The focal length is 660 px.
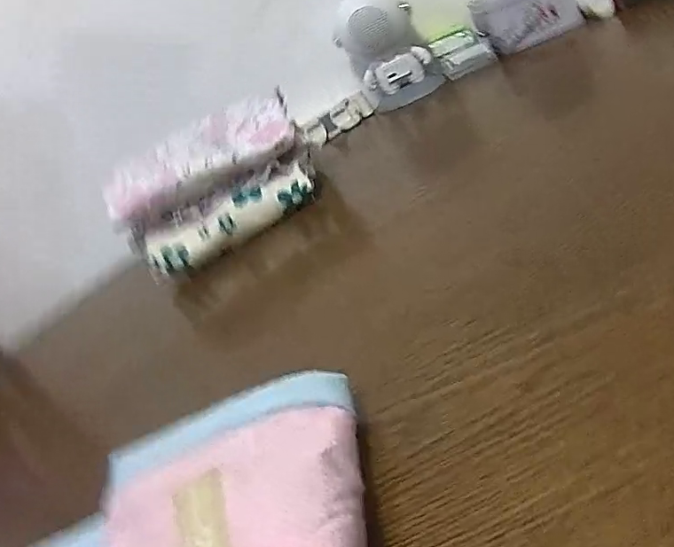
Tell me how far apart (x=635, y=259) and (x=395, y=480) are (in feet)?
0.424

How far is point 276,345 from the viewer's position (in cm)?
35.0

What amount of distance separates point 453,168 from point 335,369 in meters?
0.201

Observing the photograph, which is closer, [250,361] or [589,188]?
[589,188]

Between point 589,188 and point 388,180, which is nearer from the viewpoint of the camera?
point 589,188

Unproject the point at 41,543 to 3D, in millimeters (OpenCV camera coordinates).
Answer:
(-161, 139, 310)

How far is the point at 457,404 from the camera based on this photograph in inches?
9.00

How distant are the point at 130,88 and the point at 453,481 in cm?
67.5

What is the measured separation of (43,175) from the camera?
2.530 ft

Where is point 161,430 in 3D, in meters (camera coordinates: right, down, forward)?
(-0.094, 0.082, 0.340)

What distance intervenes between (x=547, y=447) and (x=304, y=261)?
0.269m

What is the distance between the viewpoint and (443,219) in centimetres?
37.6

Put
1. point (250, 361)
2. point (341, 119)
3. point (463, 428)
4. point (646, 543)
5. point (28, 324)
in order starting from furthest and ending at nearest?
point (28, 324)
point (341, 119)
point (250, 361)
point (463, 428)
point (646, 543)

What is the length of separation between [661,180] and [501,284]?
97 millimetres

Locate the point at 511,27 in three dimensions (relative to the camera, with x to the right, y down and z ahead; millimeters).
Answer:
(180, -268, 655)

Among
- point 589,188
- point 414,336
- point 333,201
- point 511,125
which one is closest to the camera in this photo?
point 414,336

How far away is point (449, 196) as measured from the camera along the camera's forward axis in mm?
400

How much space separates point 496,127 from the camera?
0.469m

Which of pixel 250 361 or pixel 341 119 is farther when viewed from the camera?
pixel 341 119

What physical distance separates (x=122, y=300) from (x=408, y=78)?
374 mm

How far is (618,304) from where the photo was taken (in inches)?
8.97

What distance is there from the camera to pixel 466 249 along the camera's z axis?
328 millimetres

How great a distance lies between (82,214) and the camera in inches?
31.22
